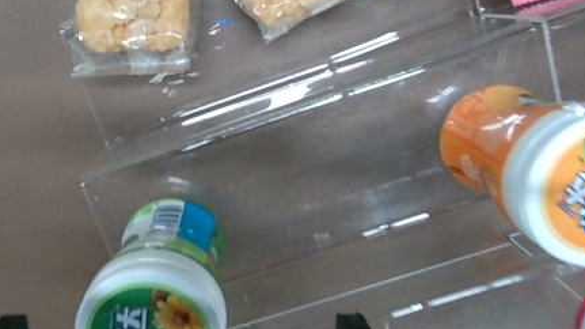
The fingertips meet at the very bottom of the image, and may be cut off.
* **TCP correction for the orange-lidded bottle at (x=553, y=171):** right by 12 cm, up by 4 cm
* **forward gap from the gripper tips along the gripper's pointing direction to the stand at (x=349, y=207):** 20 cm
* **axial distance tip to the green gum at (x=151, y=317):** 3 cm
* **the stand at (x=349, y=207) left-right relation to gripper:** right
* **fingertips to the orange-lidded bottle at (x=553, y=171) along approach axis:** 2 cm
